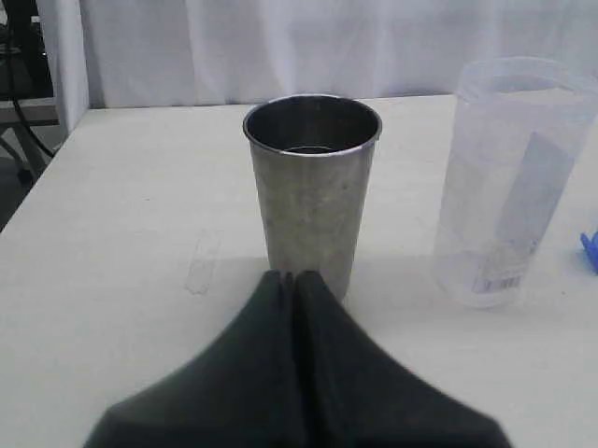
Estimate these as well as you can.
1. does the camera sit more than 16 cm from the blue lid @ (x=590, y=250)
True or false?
True
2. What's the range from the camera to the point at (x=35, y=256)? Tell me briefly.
I'd estimate 40.5 cm.
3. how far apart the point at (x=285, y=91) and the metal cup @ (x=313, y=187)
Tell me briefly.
Straight line: 42.9 cm.
